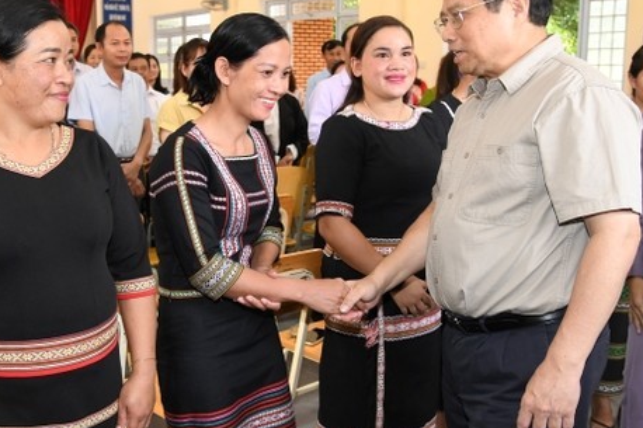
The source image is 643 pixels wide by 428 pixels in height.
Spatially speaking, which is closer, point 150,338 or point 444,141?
point 150,338

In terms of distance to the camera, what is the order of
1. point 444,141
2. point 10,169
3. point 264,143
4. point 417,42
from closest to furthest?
point 10,169, point 264,143, point 444,141, point 417,42

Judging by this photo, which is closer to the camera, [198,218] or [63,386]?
[63,386]

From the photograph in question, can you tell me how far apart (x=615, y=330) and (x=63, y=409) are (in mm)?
2627

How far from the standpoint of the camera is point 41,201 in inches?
55.1

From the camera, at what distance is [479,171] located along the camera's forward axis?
162 cm

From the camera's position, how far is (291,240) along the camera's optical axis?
511 cm

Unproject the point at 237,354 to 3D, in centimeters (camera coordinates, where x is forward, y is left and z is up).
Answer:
(186, 21, -35)

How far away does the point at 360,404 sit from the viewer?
7.76 ft

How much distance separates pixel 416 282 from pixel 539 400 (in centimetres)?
82

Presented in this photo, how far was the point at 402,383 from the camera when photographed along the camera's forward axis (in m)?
2.38

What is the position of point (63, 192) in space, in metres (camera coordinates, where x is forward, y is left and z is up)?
(1.44, 0.51, 0.04)

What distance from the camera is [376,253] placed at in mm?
2210

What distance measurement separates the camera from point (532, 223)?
61.5 inches

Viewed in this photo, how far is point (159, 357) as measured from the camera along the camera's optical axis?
188 cm

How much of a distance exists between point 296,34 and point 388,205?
7.35 metres

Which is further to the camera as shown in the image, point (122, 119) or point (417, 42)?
point (417, 42)

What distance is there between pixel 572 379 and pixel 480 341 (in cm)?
23

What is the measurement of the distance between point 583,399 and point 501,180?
1.62ft

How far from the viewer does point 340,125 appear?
228cm

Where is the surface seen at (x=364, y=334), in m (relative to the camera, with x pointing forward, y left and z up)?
(2.32, -0.13, -0.37)

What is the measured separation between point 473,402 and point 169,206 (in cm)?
81

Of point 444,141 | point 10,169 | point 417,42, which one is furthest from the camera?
point 417,42
